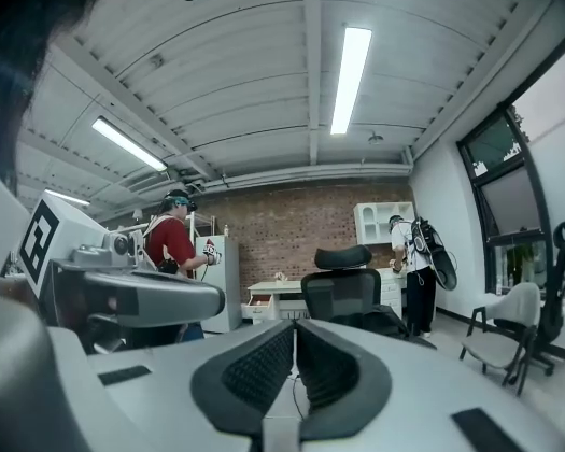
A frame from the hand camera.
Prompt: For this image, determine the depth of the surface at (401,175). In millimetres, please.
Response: 2523 millimetres

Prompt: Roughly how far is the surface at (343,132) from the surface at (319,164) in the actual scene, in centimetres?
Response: 117.5 centimetres

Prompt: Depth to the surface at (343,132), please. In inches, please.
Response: 65.9 inches

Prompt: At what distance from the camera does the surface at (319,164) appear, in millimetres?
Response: 2846 millimetres

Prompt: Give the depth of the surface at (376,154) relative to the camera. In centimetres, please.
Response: 252.5 centimetres

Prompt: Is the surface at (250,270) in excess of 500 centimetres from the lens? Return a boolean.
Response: false

